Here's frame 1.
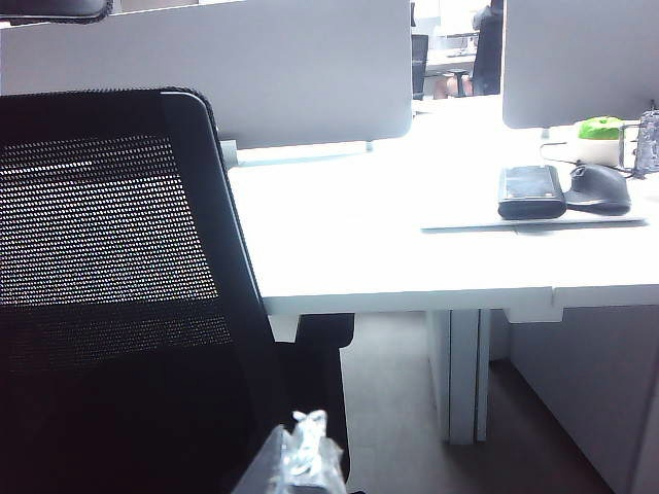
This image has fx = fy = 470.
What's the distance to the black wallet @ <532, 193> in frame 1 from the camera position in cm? About 62.9 cm
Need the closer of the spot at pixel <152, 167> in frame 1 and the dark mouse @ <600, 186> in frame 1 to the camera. The spot at pixel <152, 167> in frame 1
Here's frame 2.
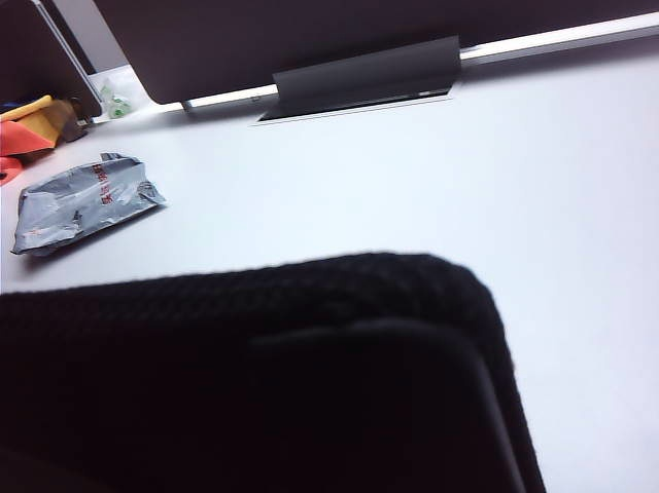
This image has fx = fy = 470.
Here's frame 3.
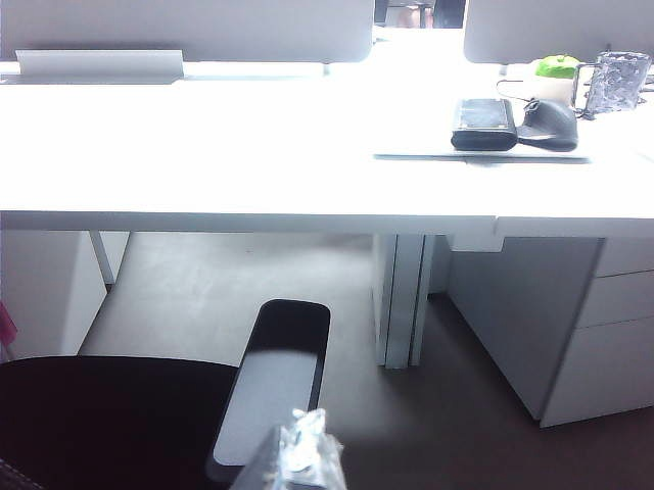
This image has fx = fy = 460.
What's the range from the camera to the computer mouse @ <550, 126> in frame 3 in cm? About 63.2 cm
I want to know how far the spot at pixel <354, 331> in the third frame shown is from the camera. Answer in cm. About 146.4 cm
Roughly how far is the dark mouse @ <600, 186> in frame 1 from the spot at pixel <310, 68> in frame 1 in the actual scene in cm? About 67.9 cm
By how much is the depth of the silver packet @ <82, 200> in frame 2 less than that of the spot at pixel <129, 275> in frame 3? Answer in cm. 94.7 cm
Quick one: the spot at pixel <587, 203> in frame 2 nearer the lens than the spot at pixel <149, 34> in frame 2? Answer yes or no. Yes
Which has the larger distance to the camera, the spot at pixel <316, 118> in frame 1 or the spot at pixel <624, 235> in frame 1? The spot at pixel <316, 118> in frame 1
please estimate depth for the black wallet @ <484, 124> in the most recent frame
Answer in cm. About 62.1 cm
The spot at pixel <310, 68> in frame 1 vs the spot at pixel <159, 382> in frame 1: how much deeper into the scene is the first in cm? About 54.7 cm
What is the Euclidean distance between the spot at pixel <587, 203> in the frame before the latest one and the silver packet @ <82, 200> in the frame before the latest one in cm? About 72.2 cm
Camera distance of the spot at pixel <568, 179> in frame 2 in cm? About 46.1 cm
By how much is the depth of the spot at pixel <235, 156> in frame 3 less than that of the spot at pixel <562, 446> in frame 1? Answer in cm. 59.8 cm
